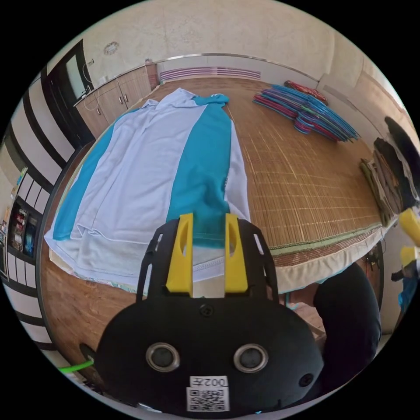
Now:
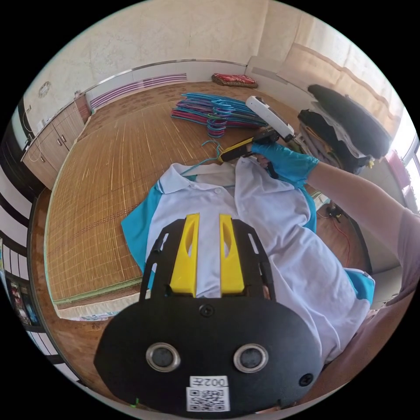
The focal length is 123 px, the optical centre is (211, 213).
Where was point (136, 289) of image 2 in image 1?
hidden
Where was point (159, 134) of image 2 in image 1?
[243, 110]
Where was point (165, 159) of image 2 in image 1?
[252, 130]
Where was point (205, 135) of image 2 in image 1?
[291, 126]
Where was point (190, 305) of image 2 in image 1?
on the gripper
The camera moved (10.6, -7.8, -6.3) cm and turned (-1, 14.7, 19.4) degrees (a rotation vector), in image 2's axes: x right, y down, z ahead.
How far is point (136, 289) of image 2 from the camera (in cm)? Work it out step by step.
In image 1: hidden, so can't triangulate
Depth by eye ≈ 20.4 cm
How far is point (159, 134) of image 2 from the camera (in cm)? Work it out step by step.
In image 1: (243, 110)
Lens distortion: too large to triangulate
Depth by eye ≈ 42.9 cm
